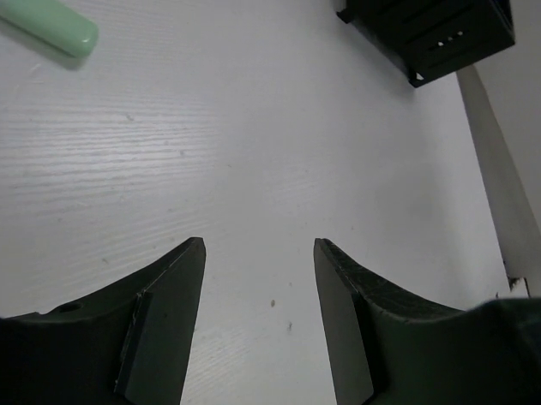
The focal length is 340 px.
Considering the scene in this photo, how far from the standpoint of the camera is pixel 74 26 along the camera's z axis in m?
0.194

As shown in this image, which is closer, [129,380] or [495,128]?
[129,380]

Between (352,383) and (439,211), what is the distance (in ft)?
1.558

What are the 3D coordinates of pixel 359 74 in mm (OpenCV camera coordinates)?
(110, -157, 414)

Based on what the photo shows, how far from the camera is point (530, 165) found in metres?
0.653

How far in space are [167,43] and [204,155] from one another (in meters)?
0.086

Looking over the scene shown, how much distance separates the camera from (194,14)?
267mm

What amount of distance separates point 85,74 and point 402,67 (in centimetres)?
44.0

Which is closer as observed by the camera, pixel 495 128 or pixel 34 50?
pixel 34 50

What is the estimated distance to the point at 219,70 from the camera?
0.901 feet

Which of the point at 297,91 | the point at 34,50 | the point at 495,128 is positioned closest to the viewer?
the point at 34,50

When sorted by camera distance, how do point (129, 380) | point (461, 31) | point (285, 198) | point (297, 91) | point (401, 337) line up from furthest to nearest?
point (461, 31) → point (297, 91) → point (285, 198) → point (129, 380) → point (401, 337)

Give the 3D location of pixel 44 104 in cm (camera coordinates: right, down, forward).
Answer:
(-12.8, -5.5, 18.9)

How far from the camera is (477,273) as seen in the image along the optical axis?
55.0cm

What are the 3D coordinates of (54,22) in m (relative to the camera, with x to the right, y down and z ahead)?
(-0.121, -0.101, 0.188)

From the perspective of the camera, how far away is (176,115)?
0.242m

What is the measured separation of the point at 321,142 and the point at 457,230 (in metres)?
0.325

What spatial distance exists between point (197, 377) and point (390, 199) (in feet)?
0.983

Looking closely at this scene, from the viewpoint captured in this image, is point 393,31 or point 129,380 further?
point 393,31

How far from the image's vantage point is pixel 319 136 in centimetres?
34.3

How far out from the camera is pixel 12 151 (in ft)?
0.578

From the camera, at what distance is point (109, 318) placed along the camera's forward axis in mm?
64

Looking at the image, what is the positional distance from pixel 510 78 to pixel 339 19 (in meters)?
0.451
